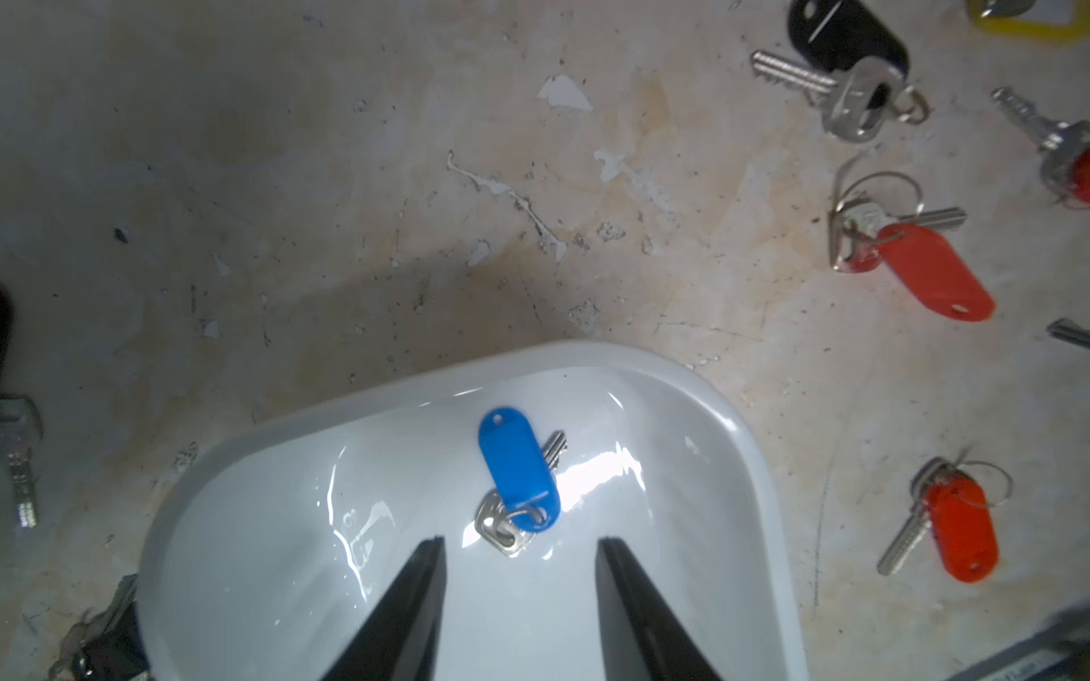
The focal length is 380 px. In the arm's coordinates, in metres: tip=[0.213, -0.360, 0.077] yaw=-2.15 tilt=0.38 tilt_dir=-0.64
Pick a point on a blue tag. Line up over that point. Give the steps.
Blue tag: pixel (520, 471)
Where the gripper would land: (530, 461)
Gap right in the image ≈ -0.004 m
Gap up in the image ≈ -0.004 m
Image right, in the arm's axes = (cos(yaw), sin(yaw)) = (cos(-2.15), sin(-2.15)) = (-0.547, -0.837)
Image up, in the arm's axes = (-sin(yaw), cos(yaw)) = (0.837, -0.547)
Move = gap right · image right + gap up · image up = -0.004 · (-0.547, -0.837) + (-0.004) · (0.837, -0.547) = (-0.001, 0.006) m
Target = tip + move = (0.213, -0.360) + (-0.001, 0.006) = (0.212, -0.354) m
Length of the move = √((-0.001)² + 0.006²) = 0.006 m
Lined up already (within 0.02 m)? 0.006 < 0.02, so yes
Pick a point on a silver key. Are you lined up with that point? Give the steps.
Silver key: pixel (494, 526)
Where the gripper would land: (530, 461)
Gap right in the image ≈ -0.016 m
Gap up in the image ≈ -0.028 m
Image right, in the arm's axes = (cos(yaw), sin(yaw)) = (cos(-2.15), sin(-2.15)) = (-0.547, -0.837)
Image up, in the arm's axes = (-sin(yaw), cos(yaw)) = (0.837, -0.547)
Move = gap right · image right + gap up · image up = -0.016 · (-0.547, -0.837) + (-0.028) · (0.837, -0.547) = (-0.015, 0.029) m
Target = tip + move = (0.213, -0.360) + (-0.015, 0.029) = (0.198, -0.331) m
Length of the move = √((-0.015)² + 0.029²) = 0.033 m
Lined up (within 0.02 m)? 0.033 ≥ 0.02, so no
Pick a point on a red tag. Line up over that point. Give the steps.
Red tag: pixel (921, 256)
Where the gripper would land: (530, 461)
Gap right in the image ≈ 0.154 m
Gap up in the image ≈ 0.075 m
Image right, in the arm's axes = (cos(yaw), sin(yaw)) = (cos(-2.15), sin(-2.15)) = (-0.547, -0.837)
Image up, in the arm's axes = (-sin(yaw), cos(yaw)) = (0.837, -0.547)
Move = gap right · image right + gap up · image up = 0.154 · (-0.547, -0.837) + 0.075 · (0.837, -0.547) = (-0.021, -0.170) m
Target = tip + move = (0.213, -0.360) + (-0.021, -0.170) = (0.192, -0.530) m
Length of the move = √((-0.021)² + (-0.170)²) = 0.171 m
Lined up already (within 0.02 m)? 0.171 ≥ 0.02, so no
